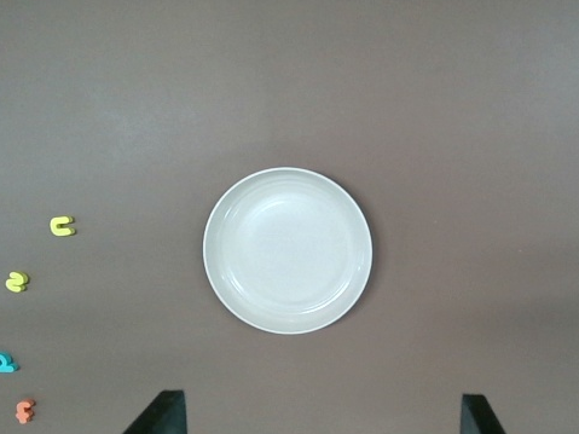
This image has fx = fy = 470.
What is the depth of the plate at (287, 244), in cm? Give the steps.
Actual span: about 19.9 cm
Edges: (203, 250), (371, 250)
Span in pixels = 371 - 203 = 168 px
Distance = focal length * actual span / span in pixels = 470 * 19.9 / 168 = 55.7 cm
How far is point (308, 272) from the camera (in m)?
0.571
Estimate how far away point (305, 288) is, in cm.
57.4
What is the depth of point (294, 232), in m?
0.565
